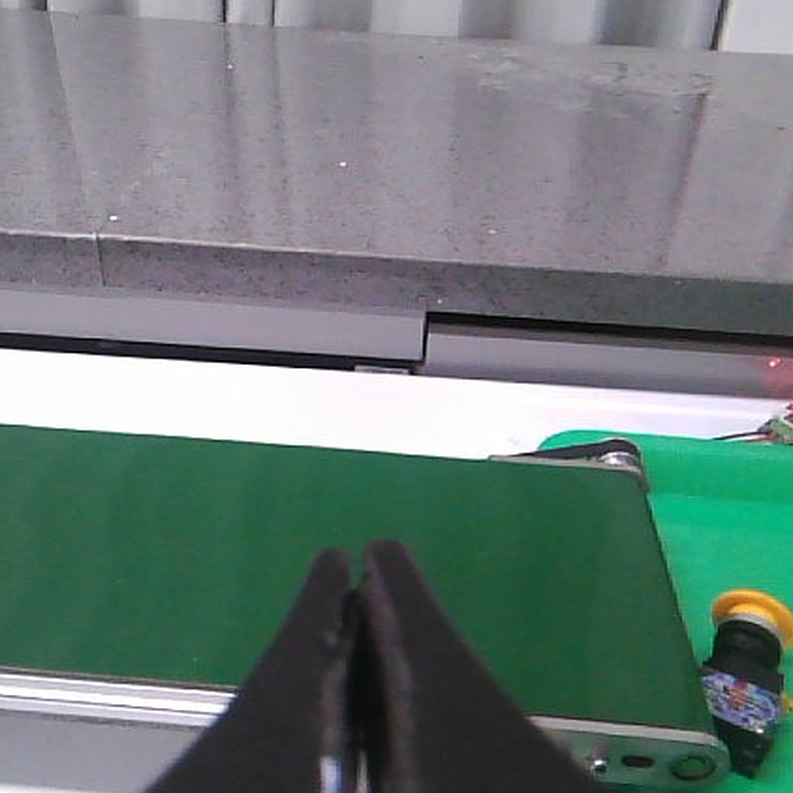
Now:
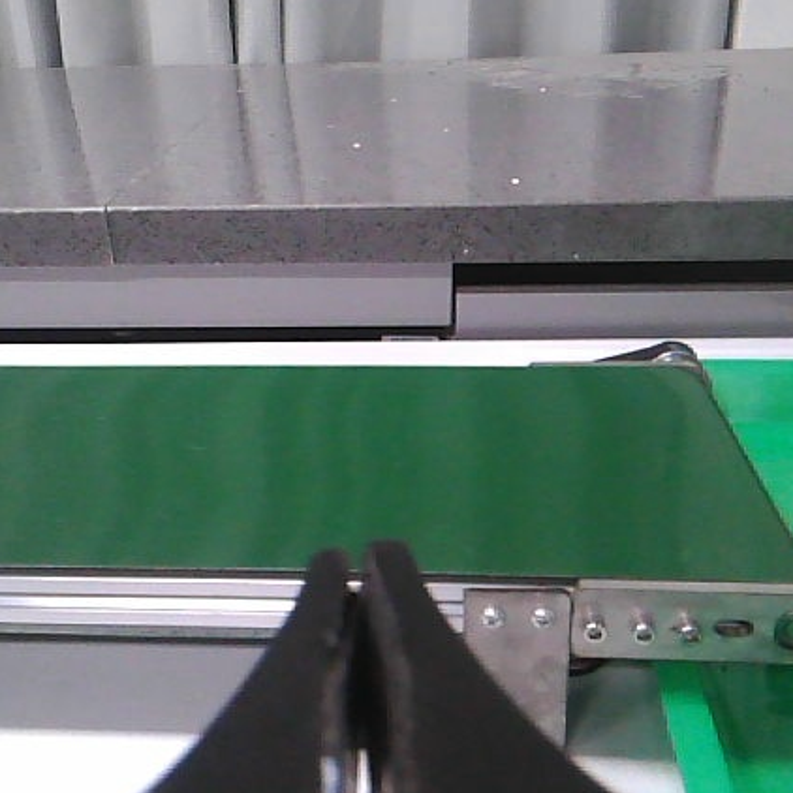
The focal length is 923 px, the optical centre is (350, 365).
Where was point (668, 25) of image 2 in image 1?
[659, 13]
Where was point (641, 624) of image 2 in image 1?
hidden
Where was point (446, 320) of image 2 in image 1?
[417, 355]
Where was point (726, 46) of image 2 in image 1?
[713, 43]
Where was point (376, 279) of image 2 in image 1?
[354, 315]
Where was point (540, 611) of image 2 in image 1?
hidden
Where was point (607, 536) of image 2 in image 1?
[540, 667]
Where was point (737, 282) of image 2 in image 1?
[689, 342]
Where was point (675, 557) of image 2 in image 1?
[594, 694]
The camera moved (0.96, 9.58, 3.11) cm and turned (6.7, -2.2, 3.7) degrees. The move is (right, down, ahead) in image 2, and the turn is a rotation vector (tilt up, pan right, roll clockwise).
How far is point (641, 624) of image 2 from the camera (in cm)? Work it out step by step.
Match in image 1: hidden, so can't triangulate
Estimated depth ~ 28.6 cm
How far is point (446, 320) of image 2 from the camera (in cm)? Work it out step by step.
Match in image 1: (417, 355)
Lens distortion: small
Without the rotation = (417, 355) rotated by (-6.7, 2.2, -3.7) degrees = (456, 458)
Parallax in y = 458 - 320 = 138 px
Pixels from centre = 458 - 365 = 93 px
Depth = (focal length * move down - pixels from centre * move ahead) / parallax = (923 * 9.58 - 93 * 3.11) / 138 = (8842.34 - 289.23) / 138 = 8553.11 / 138 = 62.0 cm
